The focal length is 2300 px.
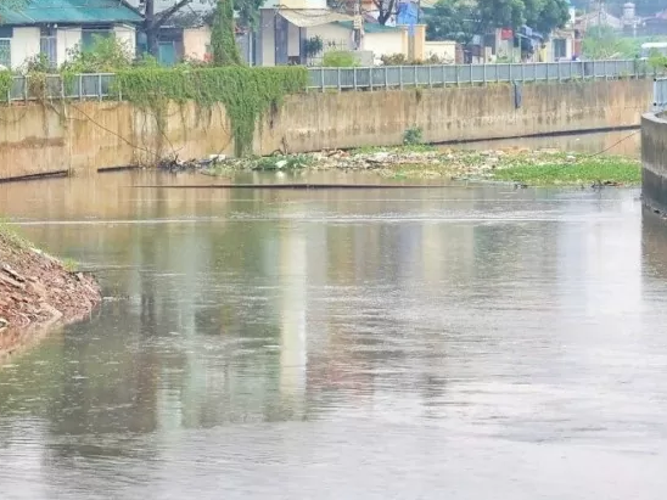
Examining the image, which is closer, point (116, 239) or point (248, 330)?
point (248, 330)

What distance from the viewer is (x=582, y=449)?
23566 millimetres

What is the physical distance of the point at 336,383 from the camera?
27.9 meters

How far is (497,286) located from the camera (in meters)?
38.6

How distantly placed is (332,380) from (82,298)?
806 cm

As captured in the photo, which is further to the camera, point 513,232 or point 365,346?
point 513,232

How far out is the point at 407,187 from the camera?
206ft

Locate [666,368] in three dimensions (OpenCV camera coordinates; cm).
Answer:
(427, 151, 2959)

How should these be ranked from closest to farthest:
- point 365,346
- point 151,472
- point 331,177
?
point 151,472
point 365,346
point 331,177

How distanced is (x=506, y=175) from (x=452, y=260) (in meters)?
24.2

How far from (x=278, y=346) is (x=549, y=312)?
18.5 feet

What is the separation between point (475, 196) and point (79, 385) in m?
32.4

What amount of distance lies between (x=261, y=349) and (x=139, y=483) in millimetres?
9044

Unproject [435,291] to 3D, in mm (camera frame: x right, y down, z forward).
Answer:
(1663, 677, 37664)

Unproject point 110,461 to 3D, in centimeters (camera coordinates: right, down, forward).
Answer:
(-224, 212, 2303)

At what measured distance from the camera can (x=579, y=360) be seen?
1179 inches

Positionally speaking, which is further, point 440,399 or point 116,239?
point 116,239

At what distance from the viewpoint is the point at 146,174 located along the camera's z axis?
224 feet

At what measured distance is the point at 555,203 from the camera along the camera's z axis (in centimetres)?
5756

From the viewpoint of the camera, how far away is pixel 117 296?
36.7m

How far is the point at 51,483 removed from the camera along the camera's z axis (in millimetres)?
21924

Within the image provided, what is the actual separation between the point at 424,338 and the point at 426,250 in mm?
12781

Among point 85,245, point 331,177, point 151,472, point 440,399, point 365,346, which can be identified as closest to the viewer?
point 151,472
